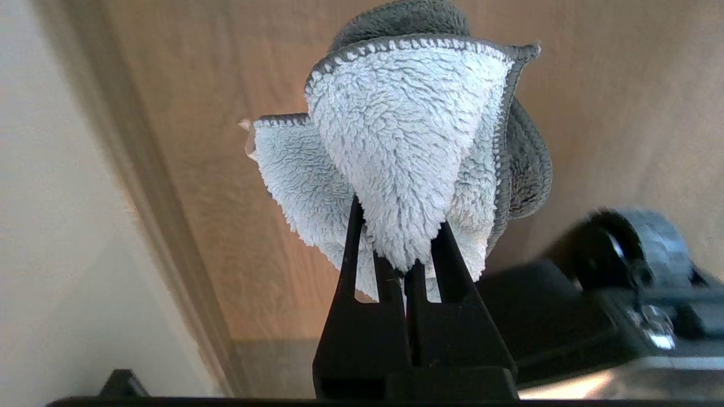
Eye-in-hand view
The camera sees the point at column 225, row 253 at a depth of 0.564 meters.
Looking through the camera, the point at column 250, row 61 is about 0.396 meters away.
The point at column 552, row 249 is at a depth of 0.561 meters.
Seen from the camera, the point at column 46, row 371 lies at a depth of 0.325 meters.
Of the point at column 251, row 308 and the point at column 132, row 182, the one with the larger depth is the point at column 251, row 308.
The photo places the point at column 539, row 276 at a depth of 0.468 meters.
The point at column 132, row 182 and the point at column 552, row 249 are 0.576 meters apart.
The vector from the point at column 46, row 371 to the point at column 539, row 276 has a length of 0.530 meters.
